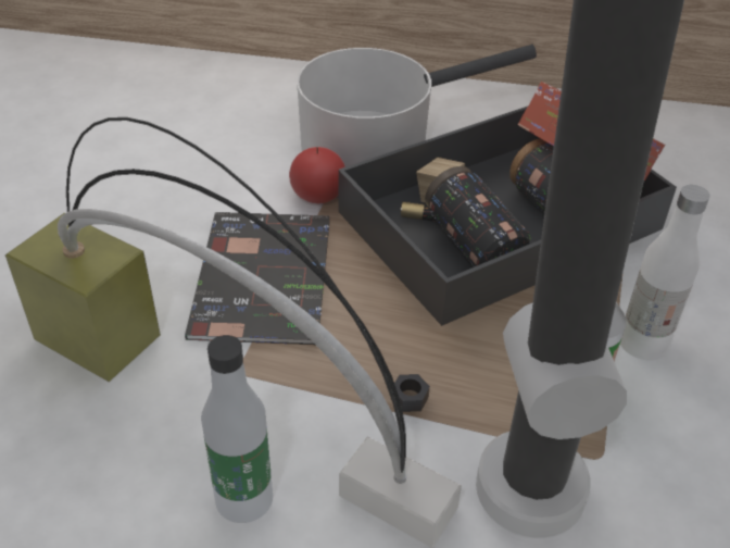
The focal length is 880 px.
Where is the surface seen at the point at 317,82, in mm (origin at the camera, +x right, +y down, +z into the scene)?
(-74, -301, 1377)

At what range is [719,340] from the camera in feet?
3.579

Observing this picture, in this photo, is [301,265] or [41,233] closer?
[41,233]

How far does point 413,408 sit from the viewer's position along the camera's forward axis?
0.995 m

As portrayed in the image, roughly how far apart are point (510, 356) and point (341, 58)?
2.391ft

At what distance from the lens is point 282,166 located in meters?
1.337

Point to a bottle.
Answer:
(665, 279)

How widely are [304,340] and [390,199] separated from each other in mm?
303

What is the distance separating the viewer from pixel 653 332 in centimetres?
103.2

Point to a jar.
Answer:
(474, 216)

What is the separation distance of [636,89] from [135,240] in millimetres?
814

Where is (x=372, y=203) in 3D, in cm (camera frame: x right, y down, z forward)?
(0.9, -9.2, 115.5)

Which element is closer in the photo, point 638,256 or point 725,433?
point 725,433

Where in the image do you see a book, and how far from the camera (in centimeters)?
(271, 263), 116.3 centimeters

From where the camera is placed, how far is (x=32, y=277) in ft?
3.173

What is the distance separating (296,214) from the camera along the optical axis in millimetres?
1238

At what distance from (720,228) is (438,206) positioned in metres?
0.417

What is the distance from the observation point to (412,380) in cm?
100.9

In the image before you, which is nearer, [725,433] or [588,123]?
[588,123]

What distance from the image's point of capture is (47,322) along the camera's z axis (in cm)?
101.4

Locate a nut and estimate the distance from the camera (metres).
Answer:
(414, 386), 1.015 metres
